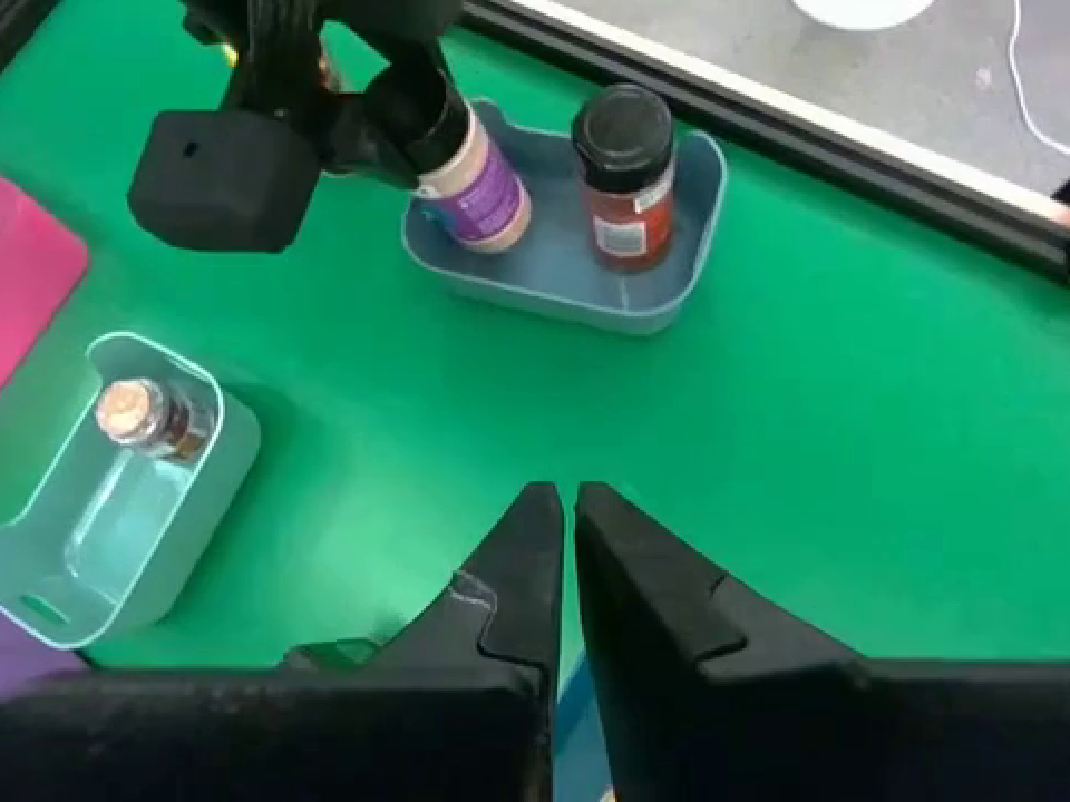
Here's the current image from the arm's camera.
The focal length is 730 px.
The breadth of the black-lidded jar at (620, 134) is about 40 mm.
The distance of the pale teal bin at (81, 569) from the black-lidded jar at (620, 134) is about 389 mm.
The distance from the camera to the pale teal bin at (81, 569) comes out to 426 mm.
From the viewpoint of this photo, the small grey-blue tray at (547, 266) is 420 mm away.
